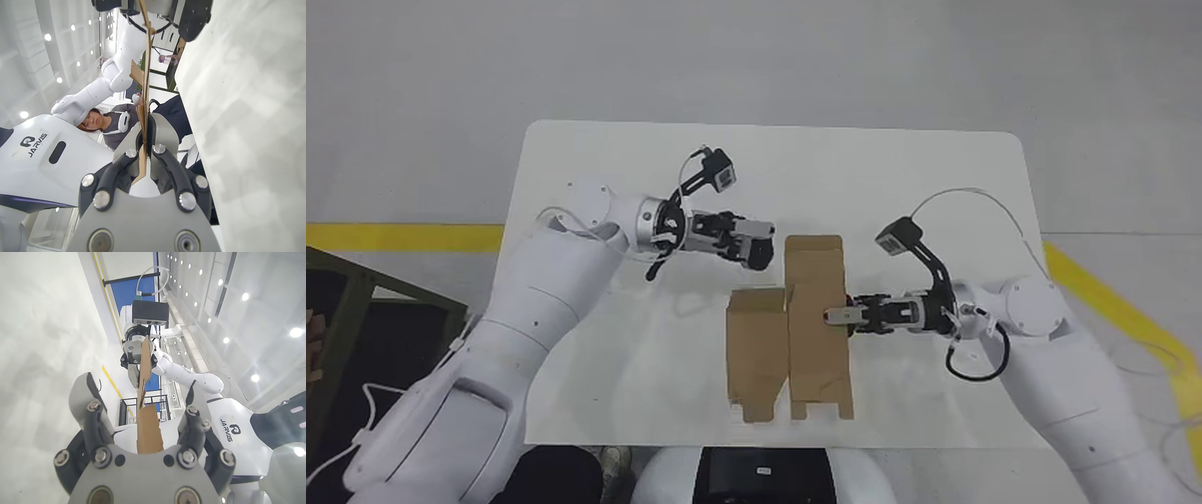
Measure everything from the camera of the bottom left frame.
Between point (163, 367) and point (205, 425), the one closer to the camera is point (205, 425).
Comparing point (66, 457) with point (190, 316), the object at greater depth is point (190, 316).
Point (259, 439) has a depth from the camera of 345 millimetres.
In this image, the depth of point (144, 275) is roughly 2158 millimetres.
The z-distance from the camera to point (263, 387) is 3317 millimetres.
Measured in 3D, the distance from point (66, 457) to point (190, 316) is 6894 millimetres.
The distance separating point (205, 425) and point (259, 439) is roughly 451 millimetres.
